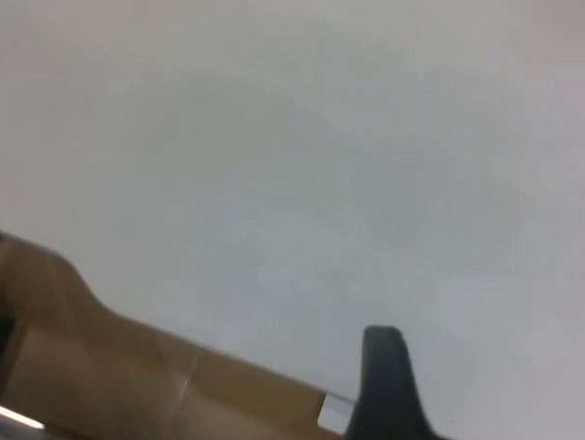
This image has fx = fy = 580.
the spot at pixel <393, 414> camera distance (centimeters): 9.1
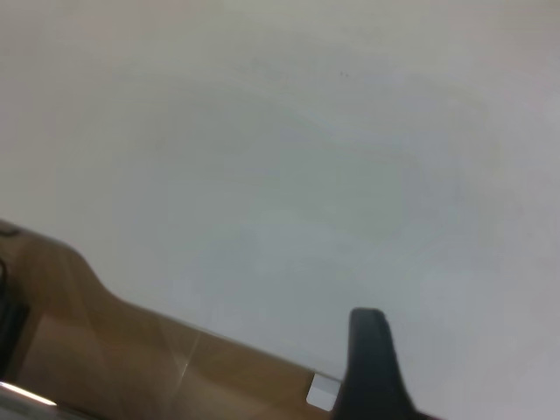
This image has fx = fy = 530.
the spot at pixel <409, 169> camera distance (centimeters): 45.0
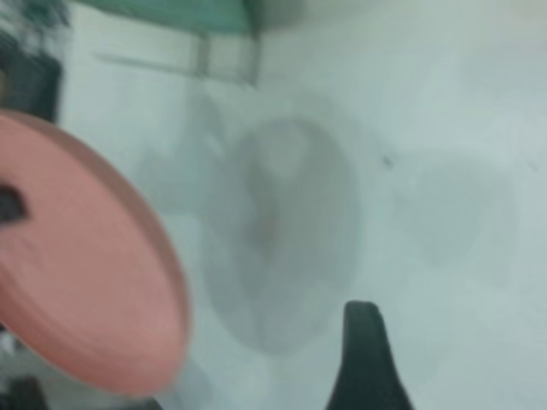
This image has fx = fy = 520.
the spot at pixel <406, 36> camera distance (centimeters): 29.0
